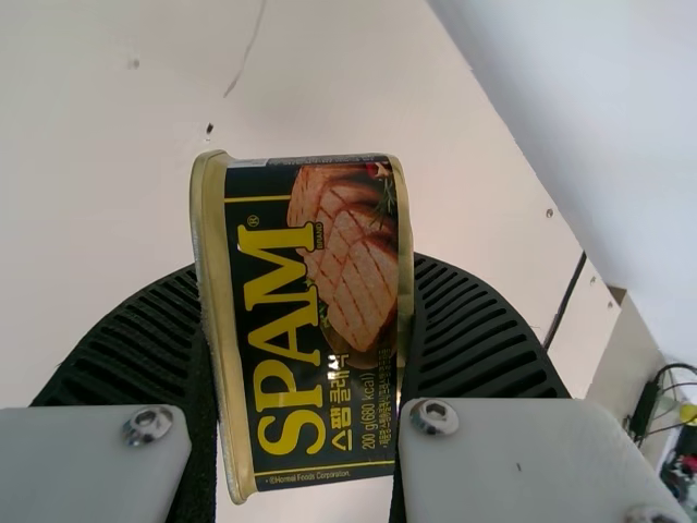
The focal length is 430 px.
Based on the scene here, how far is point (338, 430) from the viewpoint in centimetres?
10.4

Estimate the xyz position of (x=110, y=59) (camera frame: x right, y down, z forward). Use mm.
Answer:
(-140, -115, 247)

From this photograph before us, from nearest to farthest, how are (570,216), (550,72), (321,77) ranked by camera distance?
(321,77), (550,72), (570,216)

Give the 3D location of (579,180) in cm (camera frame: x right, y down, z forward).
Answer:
(34.9, -11.2, 63.6)

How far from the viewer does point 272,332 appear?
9.7 centimetres

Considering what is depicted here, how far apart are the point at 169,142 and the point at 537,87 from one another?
418mm

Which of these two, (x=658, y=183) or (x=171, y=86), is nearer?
(x=171, y=86)

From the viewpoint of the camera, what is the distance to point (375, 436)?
106mm

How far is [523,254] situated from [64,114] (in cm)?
55.9

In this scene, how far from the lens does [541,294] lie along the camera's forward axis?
0.676 m

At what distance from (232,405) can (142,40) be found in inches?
9.73

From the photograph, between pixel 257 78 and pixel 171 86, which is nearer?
pixel 171 86

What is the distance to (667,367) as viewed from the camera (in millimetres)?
1404

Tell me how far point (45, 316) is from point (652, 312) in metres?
1.241

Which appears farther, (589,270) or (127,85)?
(589,270)

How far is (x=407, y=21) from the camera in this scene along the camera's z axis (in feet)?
1.240

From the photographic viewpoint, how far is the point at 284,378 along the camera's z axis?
0.099 m

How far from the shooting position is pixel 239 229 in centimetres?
9.3

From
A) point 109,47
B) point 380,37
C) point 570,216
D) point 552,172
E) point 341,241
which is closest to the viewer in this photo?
point 341,241

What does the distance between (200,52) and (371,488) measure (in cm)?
48.9

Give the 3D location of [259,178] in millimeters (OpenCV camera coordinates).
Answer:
(-20, -17, 94)

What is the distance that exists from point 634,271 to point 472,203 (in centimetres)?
58.4

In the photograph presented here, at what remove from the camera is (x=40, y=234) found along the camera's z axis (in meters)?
0.246
